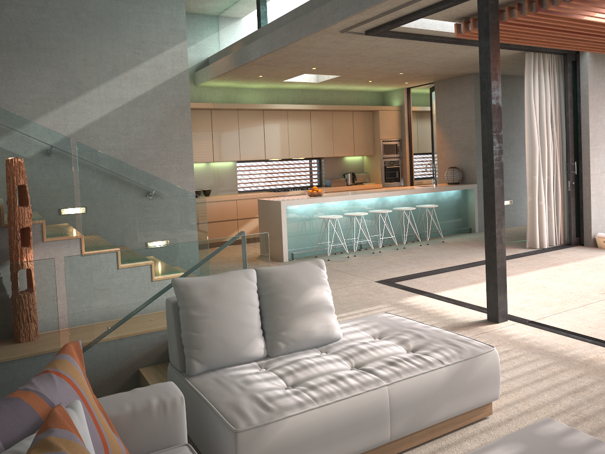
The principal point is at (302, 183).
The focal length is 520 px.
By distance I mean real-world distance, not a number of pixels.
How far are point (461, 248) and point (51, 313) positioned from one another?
21.2 ft

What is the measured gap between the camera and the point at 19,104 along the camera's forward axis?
19.5 feet

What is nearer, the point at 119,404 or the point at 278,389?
the point at 119,404

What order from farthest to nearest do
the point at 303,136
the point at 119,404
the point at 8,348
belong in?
the point at 303,136, the point at 8,348, the point at 119,404

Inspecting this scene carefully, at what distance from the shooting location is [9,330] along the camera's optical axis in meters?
2.91

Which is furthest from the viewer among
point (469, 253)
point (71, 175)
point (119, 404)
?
point (469, 253)

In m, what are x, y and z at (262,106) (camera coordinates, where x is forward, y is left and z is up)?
(9.72, 0.75, 1.43)

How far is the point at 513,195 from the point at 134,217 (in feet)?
25.0

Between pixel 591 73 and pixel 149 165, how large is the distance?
6533 millimetres

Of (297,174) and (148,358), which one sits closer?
(148,358)

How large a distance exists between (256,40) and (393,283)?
383 centimetres

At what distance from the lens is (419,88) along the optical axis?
11.5 meters

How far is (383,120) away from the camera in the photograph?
11163 millimetres

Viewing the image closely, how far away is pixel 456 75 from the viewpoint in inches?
387

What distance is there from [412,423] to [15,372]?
2182 millimetres

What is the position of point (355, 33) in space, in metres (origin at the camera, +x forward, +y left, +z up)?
(6.12, -0.62, 1.75)

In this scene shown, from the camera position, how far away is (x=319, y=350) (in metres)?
3.02

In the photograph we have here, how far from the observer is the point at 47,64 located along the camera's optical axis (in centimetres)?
608

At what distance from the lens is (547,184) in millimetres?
7939

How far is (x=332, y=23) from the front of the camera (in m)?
5.69

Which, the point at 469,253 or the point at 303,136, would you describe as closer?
the point at 469,253

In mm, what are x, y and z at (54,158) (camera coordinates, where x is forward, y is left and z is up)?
(4932, 2341, 236)

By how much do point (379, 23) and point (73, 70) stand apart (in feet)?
11.9
